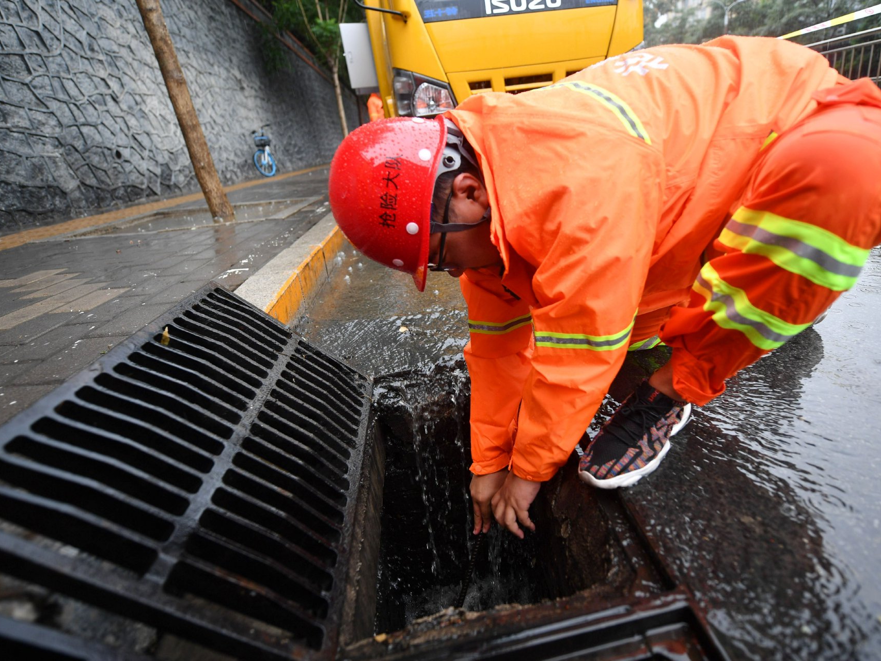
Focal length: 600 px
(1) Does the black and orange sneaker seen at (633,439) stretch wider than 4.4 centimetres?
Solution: yes
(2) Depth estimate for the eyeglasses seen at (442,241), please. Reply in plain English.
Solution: From where the picture was taken, the eyeglasses seen at (442,241) is about 97.1 centimetres away.
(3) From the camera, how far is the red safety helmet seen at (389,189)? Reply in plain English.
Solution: The red safety helmet seen at (389,189) has a depth from the camera of 93.6 centimetres.
